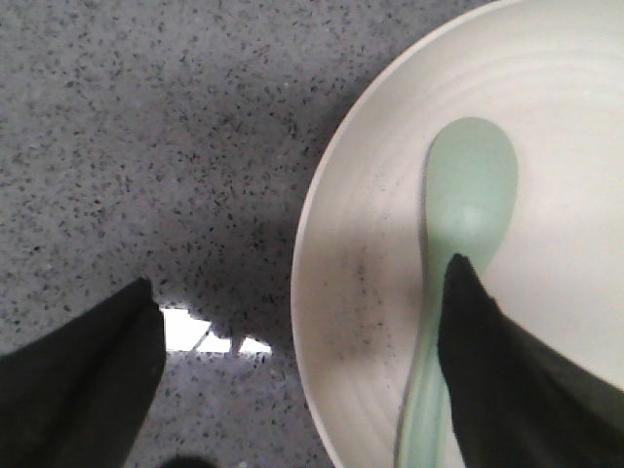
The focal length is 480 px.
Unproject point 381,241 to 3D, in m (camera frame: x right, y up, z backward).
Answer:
(0.029, -0.012, -0.199)

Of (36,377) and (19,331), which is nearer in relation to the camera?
(36,377)

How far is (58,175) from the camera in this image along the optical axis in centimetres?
20.1

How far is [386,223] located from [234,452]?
11.1cm

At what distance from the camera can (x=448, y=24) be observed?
0.178 metres

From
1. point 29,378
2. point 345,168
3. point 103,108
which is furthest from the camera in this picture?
point 103,108

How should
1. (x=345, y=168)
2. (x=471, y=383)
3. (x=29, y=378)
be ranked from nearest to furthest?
(x=29, y=378) → (x=471, y=383) → (x=345, y=168)

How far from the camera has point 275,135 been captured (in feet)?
0.667

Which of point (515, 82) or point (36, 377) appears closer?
point (36, 377)

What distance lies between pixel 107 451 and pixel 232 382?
11.2 cm

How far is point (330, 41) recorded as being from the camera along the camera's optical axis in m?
0.207

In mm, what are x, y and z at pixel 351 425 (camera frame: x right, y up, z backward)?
(14, -78, -176)

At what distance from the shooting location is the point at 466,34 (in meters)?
0.182

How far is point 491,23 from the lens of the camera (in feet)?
0.602

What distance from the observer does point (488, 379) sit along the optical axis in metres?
0.090

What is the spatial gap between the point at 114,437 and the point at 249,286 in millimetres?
111

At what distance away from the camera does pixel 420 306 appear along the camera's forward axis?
194 millimetres

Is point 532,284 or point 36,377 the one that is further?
point 532,284

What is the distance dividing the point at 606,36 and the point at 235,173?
0.160 metres

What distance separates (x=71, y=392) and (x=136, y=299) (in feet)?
0.085

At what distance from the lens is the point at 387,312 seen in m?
0.195

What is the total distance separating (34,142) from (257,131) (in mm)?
93

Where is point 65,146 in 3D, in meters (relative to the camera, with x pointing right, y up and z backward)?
(-0.103, 0.027, -0.202)
